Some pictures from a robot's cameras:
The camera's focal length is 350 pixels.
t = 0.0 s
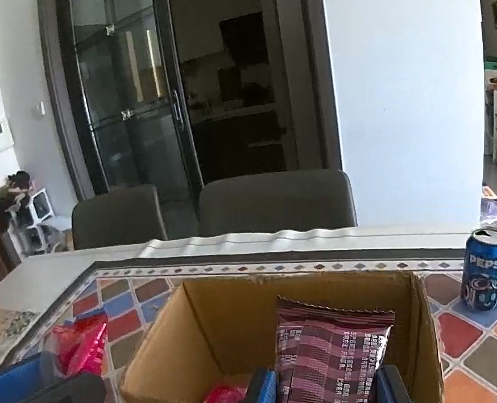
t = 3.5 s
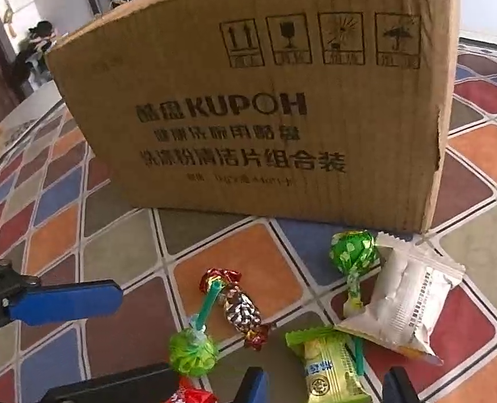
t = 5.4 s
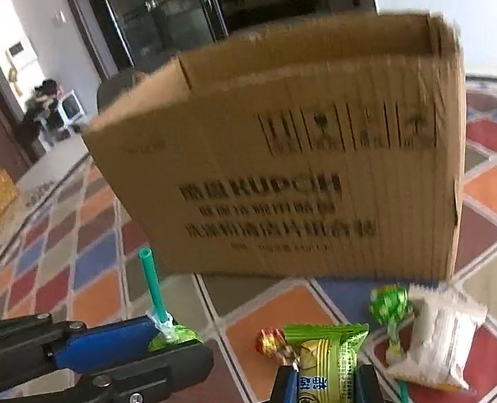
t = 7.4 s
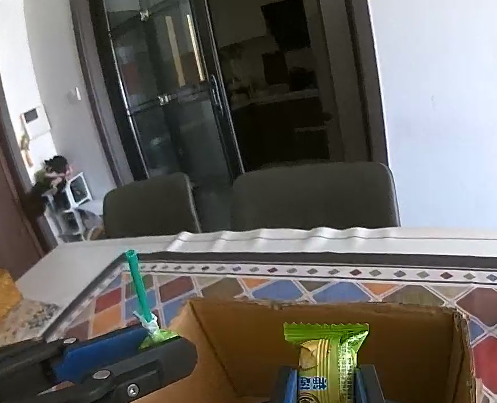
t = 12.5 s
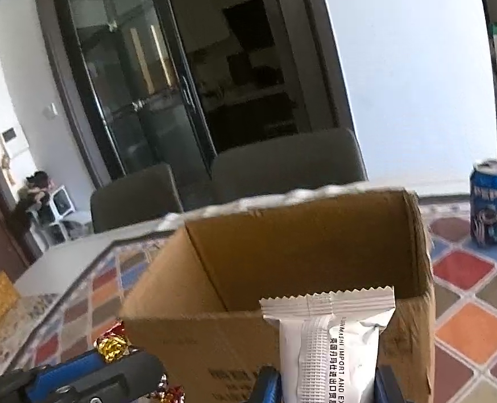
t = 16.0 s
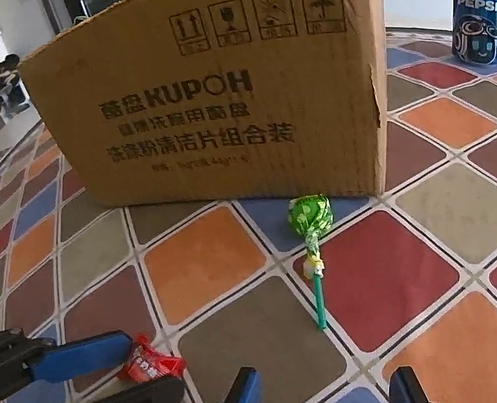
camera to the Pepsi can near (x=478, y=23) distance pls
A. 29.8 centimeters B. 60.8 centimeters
A.
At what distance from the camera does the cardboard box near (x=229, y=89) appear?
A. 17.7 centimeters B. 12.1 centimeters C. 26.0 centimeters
A.
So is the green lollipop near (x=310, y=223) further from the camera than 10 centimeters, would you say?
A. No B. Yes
B.
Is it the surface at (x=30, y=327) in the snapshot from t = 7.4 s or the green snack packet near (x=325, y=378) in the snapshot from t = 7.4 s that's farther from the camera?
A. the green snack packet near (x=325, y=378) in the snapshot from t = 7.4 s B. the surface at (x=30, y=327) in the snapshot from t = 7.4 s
B.
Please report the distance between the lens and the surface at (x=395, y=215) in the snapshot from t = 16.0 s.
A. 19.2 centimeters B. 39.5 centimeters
A.
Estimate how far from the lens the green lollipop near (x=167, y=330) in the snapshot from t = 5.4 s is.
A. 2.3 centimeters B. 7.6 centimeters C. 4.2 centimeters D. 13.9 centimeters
D.
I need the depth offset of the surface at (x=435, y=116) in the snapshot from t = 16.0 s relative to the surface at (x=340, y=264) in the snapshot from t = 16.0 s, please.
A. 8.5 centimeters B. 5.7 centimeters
A.
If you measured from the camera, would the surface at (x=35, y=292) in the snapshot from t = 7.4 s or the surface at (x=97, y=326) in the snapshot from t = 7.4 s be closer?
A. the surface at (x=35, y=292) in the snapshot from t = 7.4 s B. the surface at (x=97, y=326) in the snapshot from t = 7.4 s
B.
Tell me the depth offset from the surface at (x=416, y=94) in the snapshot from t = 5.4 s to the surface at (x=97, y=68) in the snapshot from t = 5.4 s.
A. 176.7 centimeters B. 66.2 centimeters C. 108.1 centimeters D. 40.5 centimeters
A.
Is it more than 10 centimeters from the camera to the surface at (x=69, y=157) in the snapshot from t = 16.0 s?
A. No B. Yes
B.
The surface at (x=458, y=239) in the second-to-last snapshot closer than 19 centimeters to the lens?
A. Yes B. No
B.
